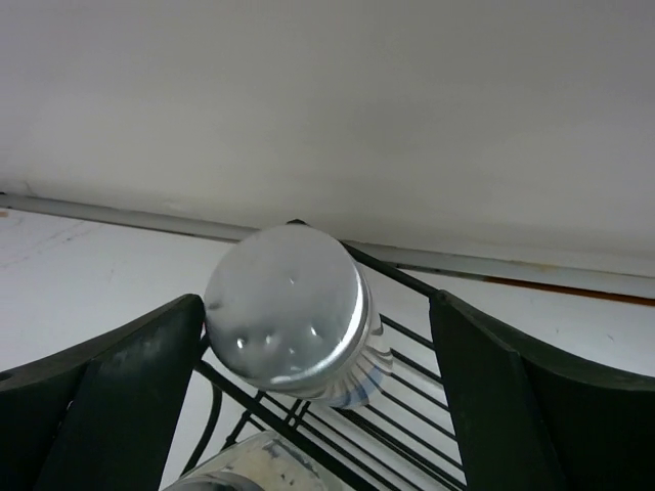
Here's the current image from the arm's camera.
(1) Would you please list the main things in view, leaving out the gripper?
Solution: silver-topped container, black wire rack, another container partly in view
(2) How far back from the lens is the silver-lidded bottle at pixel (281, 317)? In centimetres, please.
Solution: 13.4
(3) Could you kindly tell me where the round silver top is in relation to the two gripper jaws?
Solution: between the two jaws
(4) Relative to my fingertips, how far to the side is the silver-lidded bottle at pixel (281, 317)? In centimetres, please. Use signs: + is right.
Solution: -1.1
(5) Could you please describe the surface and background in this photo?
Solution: There is a plain white surface with a pale wall behind it.
